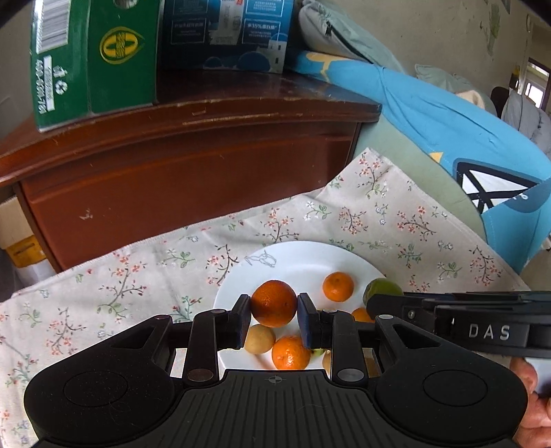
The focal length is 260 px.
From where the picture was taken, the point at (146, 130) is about 185 mm away.
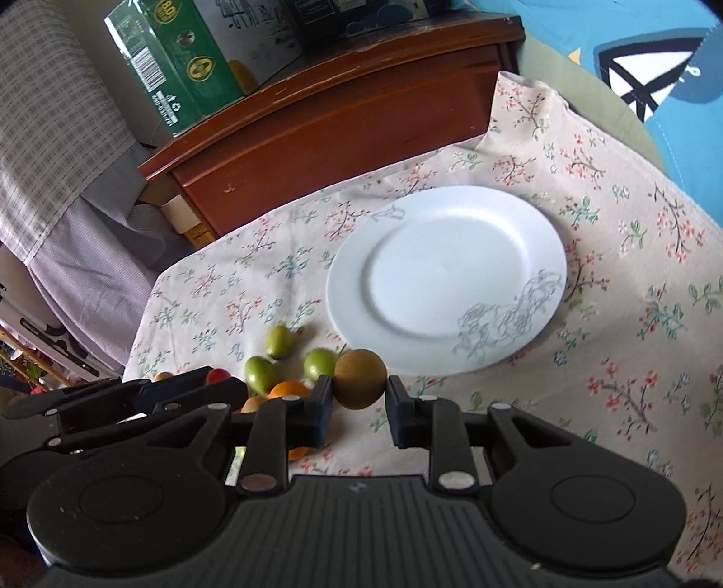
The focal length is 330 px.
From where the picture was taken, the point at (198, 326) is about 367 mm away.
